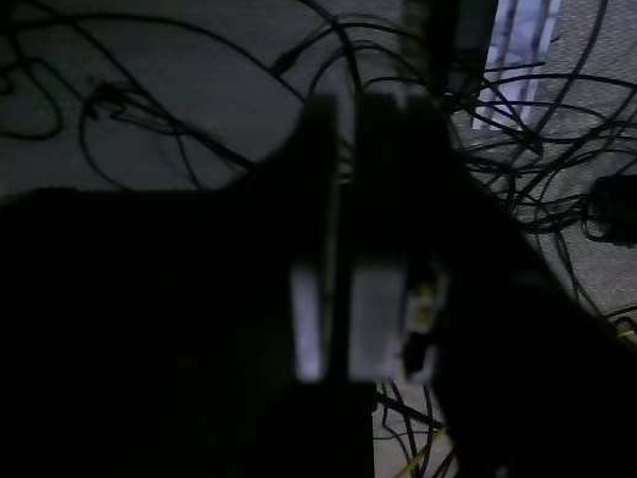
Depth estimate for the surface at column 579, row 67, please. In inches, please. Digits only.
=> 27.6
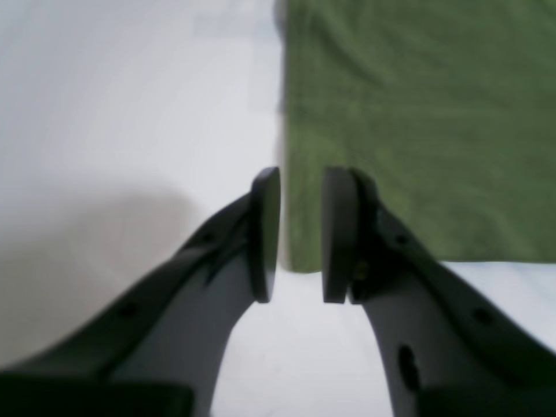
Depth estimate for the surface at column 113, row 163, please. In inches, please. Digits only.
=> 8.6
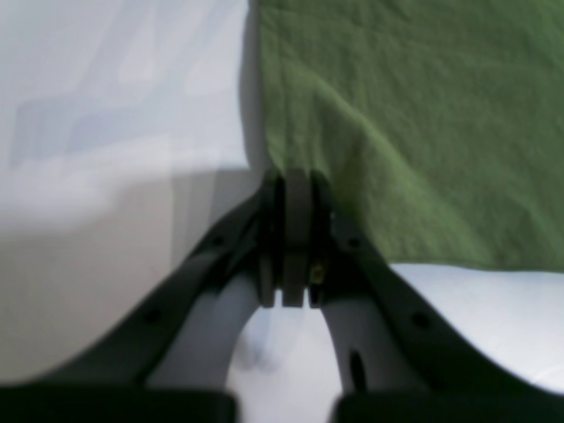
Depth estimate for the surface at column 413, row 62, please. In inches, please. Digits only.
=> 5.9
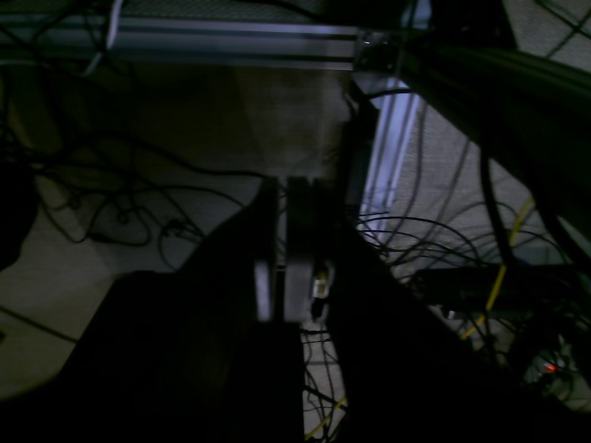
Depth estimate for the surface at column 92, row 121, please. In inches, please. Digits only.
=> 24.6
